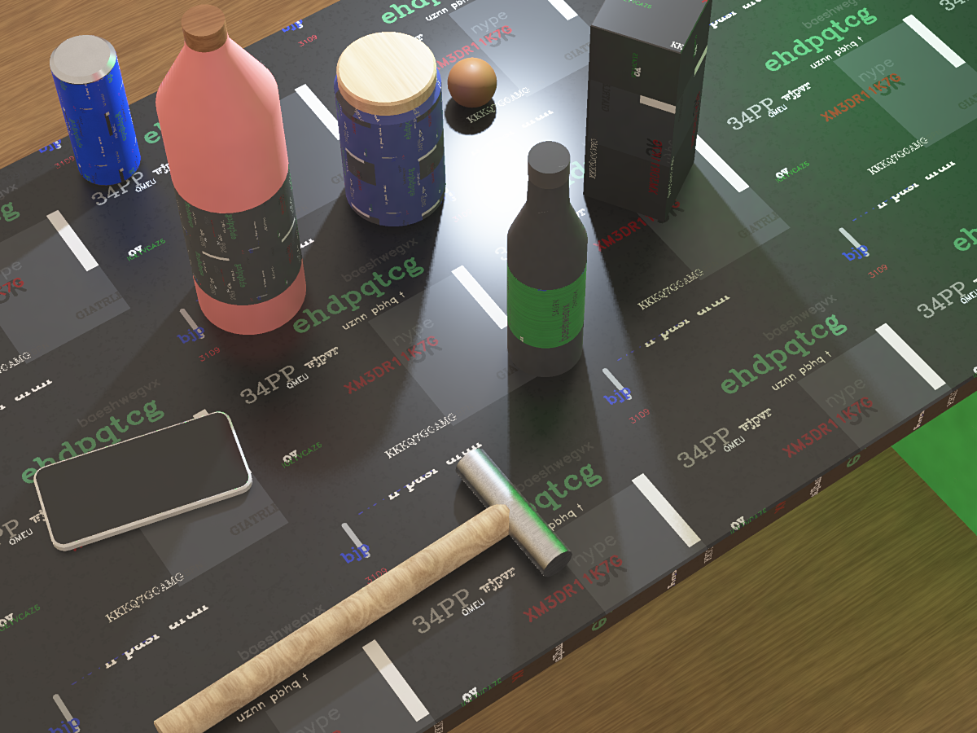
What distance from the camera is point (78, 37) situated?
1.610 meters

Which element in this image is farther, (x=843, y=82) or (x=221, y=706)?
(x=843, y=82)

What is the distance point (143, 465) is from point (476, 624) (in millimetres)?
286

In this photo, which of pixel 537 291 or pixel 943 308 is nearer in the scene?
pixel 537 291

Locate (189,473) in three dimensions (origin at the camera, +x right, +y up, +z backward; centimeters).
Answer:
(-22.7, -8.1, -152.5)

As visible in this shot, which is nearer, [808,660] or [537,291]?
[537,291]

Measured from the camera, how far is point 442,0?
1.815m

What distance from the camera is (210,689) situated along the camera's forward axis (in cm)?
140.7

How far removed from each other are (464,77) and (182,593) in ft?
1.691

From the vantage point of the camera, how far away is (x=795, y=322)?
1609 mm

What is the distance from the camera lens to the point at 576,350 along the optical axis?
1572mm

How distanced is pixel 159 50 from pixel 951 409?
48.65 inches

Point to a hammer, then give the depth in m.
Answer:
(383, 594), 1.447 m

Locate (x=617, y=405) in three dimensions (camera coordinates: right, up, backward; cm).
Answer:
(10.1, -3.0, -156.6)

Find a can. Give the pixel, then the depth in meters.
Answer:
[95,109], 1.614 meters

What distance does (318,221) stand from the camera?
167.2 cm

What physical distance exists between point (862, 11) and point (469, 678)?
0.741m

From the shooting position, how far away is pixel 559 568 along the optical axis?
147.9cm

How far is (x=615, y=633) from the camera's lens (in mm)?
2311
